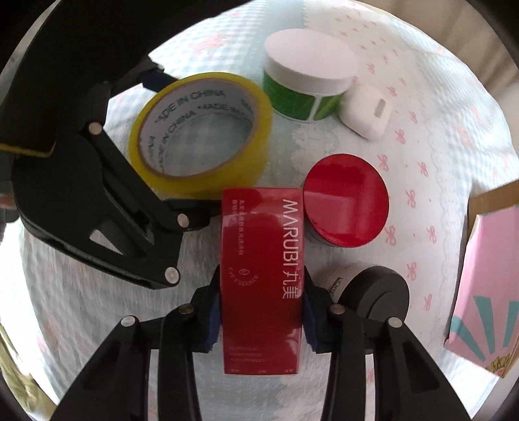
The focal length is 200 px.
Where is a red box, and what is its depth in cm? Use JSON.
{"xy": [261, 275], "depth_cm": 8.9}
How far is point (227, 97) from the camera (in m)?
0.124
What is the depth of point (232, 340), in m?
0.084
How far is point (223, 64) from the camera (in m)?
0.148
